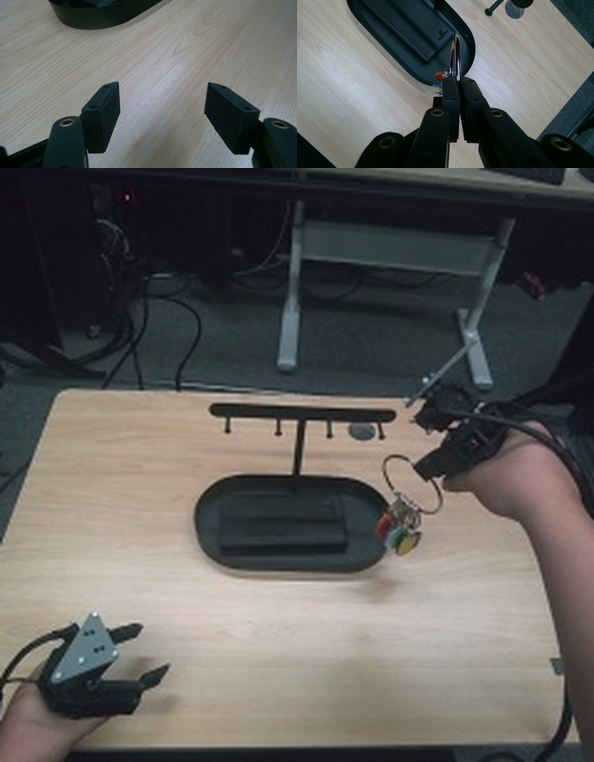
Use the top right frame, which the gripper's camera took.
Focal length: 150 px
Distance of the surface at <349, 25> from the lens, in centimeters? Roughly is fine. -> 31 centimeters
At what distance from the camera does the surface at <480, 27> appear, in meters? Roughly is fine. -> 0.35 meters
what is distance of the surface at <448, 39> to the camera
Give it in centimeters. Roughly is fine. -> 33 centimeters
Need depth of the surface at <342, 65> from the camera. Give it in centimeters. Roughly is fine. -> 31 centimeters
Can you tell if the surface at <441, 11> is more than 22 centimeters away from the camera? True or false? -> true
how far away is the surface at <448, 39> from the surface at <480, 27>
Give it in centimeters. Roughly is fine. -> 8 centimeters
